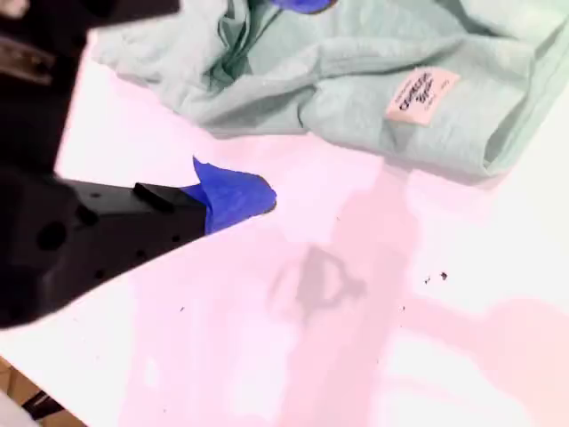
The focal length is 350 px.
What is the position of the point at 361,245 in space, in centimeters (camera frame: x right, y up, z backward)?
(3.5, -1.3, -16.6)

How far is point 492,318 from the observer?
0.13 metres

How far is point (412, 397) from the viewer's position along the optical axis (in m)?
0.15

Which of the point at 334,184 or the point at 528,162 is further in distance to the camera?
the point at 334,184

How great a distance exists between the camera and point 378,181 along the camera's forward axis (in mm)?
156

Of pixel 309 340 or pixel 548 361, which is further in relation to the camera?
pixel 309 340

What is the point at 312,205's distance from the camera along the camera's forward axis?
18.2 cm

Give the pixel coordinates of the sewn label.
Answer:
(422,93)

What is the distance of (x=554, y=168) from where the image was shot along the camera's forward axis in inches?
4.56

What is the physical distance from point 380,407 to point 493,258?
0.283 feet

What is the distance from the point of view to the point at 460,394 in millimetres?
139

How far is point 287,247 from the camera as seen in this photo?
7.70 inches

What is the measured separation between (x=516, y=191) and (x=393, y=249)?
0.05 meters

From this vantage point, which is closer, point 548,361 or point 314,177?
point 548,361

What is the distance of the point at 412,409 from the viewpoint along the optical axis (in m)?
0.15

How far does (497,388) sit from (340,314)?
7.1 cm

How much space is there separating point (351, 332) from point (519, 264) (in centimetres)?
8.0

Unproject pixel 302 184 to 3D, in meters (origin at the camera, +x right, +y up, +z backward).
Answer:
(0.008, 0.018, -0.185)
